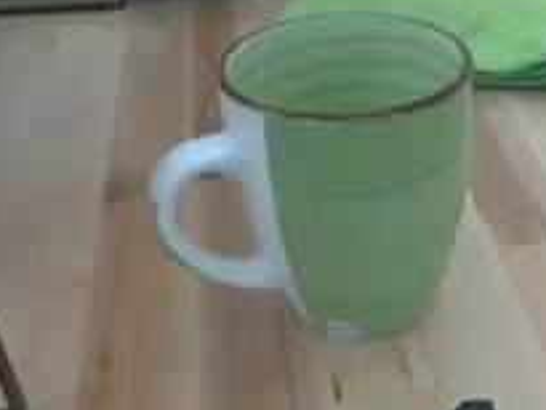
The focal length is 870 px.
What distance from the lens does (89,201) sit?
0.45 meters

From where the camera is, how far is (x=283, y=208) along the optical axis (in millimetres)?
299

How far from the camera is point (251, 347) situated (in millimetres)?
345

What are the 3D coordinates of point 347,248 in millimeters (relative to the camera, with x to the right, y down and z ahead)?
(27, 15, 302)

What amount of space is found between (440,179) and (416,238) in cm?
2.3

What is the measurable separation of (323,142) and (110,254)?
0.528ft

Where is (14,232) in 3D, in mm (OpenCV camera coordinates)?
(-115, 14, 431)

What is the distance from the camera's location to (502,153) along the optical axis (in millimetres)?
448

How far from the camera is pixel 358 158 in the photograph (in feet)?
0.92

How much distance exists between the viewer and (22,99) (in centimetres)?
55.1

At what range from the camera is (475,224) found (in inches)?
15.65

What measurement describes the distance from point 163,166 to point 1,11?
414mm

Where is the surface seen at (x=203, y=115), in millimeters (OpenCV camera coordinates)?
(-35, -49, 512)

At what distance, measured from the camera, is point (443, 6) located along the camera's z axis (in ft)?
1.92

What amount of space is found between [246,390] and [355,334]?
47 mm

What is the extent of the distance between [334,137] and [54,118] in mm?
287

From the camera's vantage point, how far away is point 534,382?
30.9 centimetres
